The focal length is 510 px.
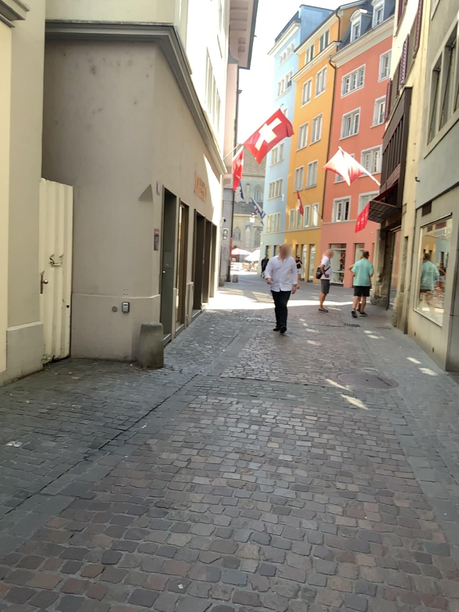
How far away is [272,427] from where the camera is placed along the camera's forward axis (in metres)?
4.30

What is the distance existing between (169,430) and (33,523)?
1.58 metres

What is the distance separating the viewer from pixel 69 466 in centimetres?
335

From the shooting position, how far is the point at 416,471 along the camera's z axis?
3602 mm

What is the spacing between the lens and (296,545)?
8.32ft

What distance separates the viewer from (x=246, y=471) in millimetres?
3381

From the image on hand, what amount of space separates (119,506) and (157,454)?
80 cm

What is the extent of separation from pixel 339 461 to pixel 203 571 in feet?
5.40

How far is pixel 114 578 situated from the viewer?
2207 millimetres

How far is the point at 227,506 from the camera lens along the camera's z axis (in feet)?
9.41

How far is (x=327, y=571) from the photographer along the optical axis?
235 centimetres

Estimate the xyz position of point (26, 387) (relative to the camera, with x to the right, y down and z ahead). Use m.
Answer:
(-1.96, 0.80, 4.92)

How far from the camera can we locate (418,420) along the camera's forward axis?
189 inches

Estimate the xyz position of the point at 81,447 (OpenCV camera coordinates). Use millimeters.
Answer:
(-1071, 1026, 3676)

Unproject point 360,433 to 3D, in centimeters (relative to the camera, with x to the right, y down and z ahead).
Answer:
(110, 108, 432)
